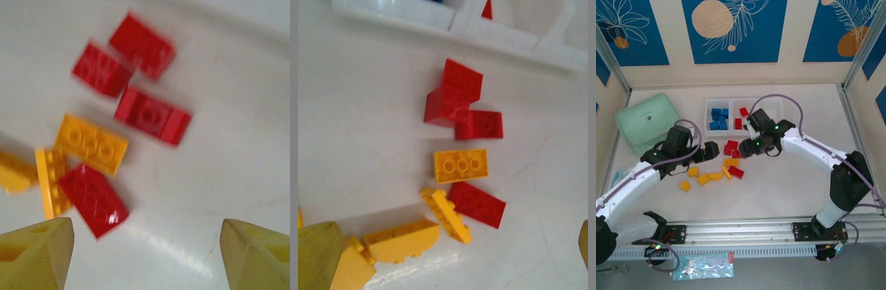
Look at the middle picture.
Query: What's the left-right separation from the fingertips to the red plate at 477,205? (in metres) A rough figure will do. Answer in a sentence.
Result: To be in line with the red plate at 477,205, the fingertips should slide 0.02 m right.
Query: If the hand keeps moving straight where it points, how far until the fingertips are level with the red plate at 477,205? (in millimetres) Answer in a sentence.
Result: The approach-axis offset between the TCP and the red plate at 477,205 is 131 mm.
